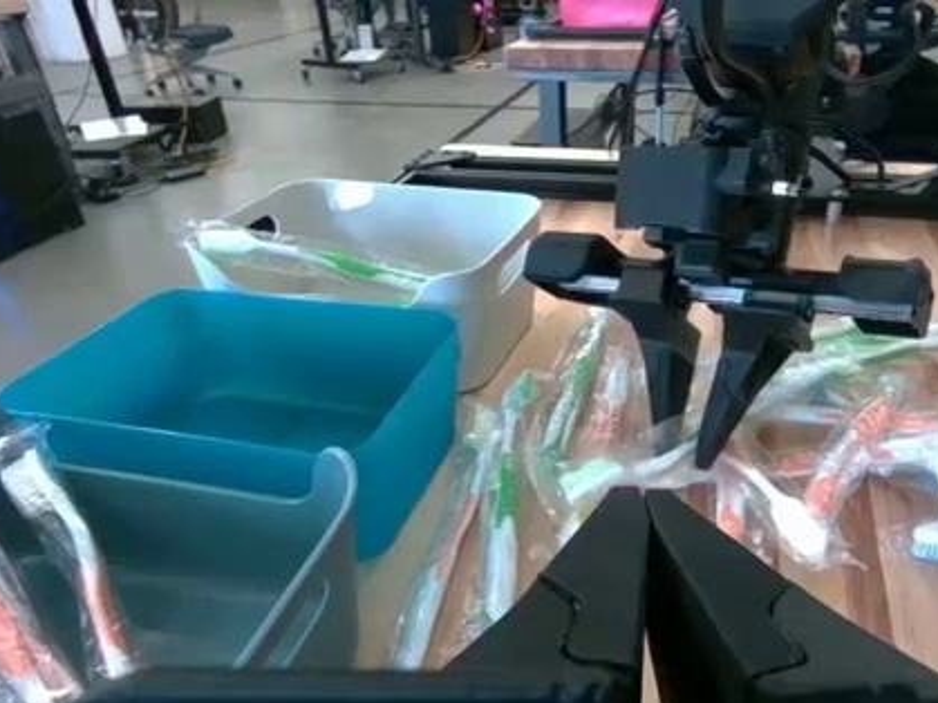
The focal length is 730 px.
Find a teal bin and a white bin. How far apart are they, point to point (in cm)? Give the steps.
Teal bin: pixel (222, 383), depth ≈ 43.8 cm
White bin: pixel (455, 233), depth ≈ 51.9 cm
Gap in the image plane ≈ 16.9 cm
Depth gap = 51.9 − 43.8 = 8.1 cm
Straight-line distance = √(gap in the image plane² + depth gap²) = √(16.9² + 8.1²) = 18.7 cm
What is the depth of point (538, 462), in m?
0.376
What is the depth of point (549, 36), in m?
1.730
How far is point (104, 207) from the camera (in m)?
3.368
